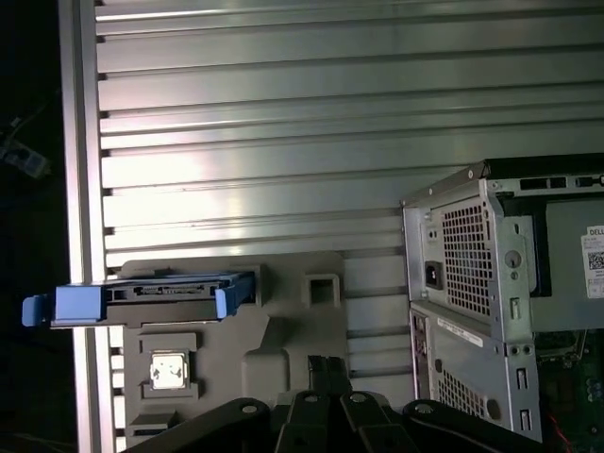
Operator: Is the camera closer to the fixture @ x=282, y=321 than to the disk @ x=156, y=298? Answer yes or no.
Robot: No.
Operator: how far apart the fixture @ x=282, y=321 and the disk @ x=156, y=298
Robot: About 16.9 centimetres.
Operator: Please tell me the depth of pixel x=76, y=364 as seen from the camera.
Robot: About 36.5 centimetres.
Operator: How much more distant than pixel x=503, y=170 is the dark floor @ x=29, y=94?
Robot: About 98.1 centimetres.
